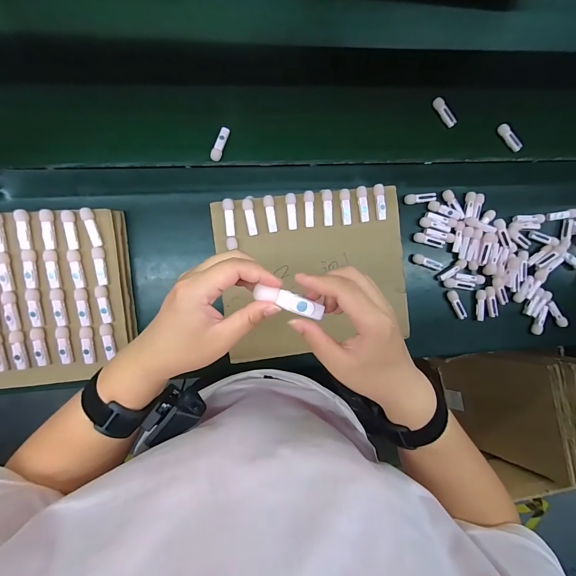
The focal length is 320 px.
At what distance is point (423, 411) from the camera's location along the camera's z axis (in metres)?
0.284

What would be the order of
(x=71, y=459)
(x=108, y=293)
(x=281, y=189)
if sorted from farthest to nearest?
1. (x=281, y=189)
2. (x=108, y=293)
3. (x=71, y=459)

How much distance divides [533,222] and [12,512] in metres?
0.905

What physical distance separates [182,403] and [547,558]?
1.132 feet

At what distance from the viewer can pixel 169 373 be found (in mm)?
261

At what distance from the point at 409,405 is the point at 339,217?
38.8 cm

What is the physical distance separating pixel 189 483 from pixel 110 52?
852 mm

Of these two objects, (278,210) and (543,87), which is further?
(543,87)

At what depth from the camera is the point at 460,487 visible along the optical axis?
0.989 feet

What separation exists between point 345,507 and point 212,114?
80.0 centimetres

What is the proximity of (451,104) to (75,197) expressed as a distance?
2.498ft

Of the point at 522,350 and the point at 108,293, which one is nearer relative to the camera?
the point at 108,293

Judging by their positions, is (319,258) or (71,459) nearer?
(71,459)

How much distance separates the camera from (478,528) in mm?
287

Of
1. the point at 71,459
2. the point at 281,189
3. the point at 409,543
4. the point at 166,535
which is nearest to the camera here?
the point at 166,535

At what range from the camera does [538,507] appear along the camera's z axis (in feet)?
4.689

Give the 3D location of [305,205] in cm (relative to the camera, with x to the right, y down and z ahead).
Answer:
(3.2, -15.1, 57.9)

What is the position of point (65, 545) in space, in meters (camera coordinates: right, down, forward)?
(-0.135, 0.156, 0.193)

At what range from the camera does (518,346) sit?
2.412 ft

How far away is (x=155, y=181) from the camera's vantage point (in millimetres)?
633

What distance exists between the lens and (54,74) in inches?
26.43

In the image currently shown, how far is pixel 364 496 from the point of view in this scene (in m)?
0.243

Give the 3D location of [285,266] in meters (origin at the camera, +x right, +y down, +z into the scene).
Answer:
(-0.004, -0.041, 0.594)
